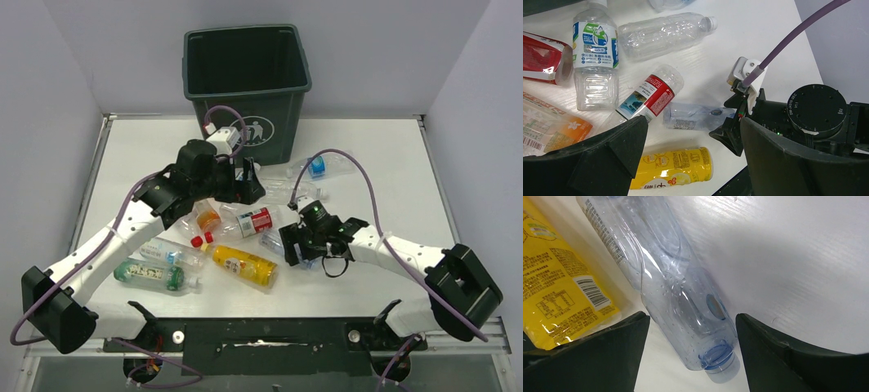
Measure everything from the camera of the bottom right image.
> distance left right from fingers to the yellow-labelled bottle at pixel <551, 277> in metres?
0.106m left
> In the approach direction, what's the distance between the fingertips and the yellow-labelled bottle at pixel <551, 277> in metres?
0.012m
